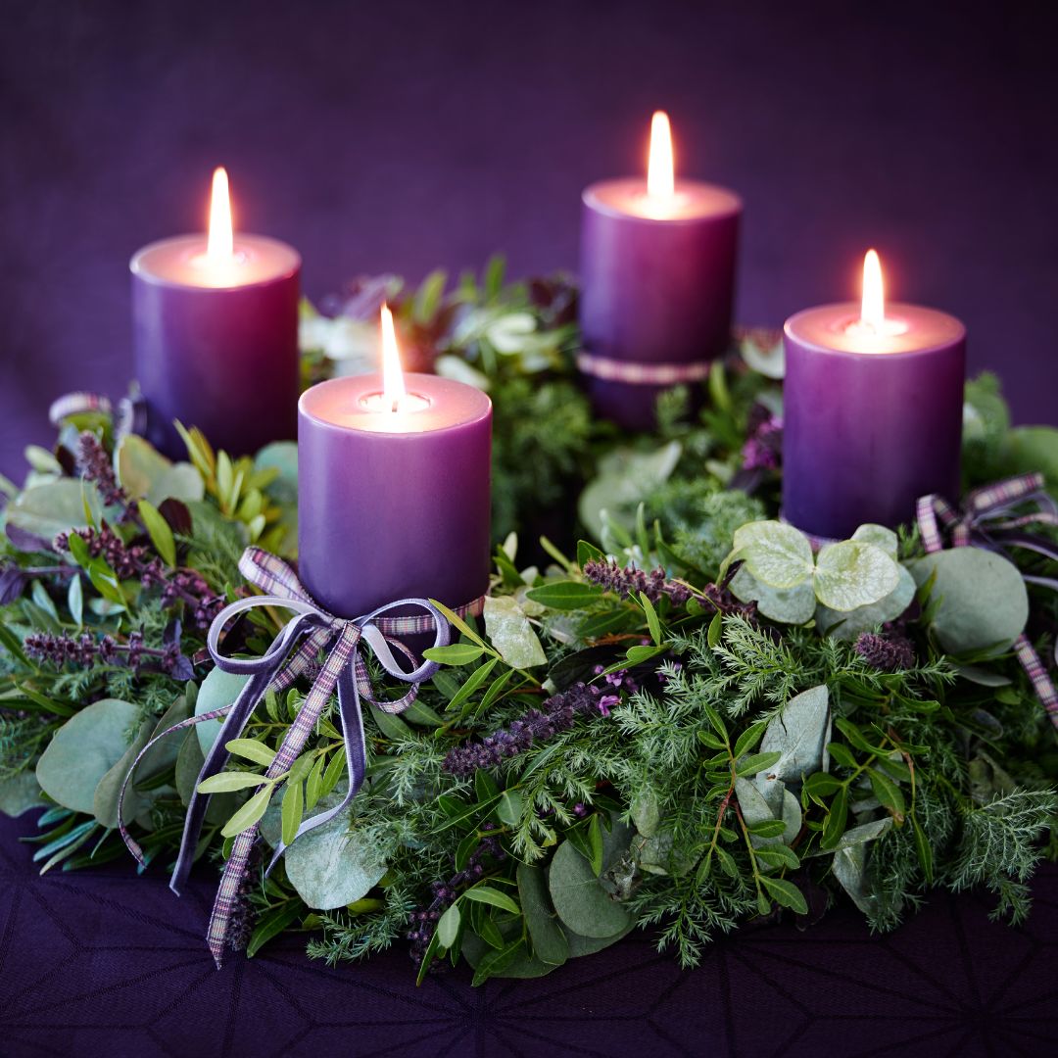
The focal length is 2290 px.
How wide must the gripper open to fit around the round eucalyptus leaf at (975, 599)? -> around 43 mm
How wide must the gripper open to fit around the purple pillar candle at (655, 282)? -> around 69 mm
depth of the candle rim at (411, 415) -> around 810 mm
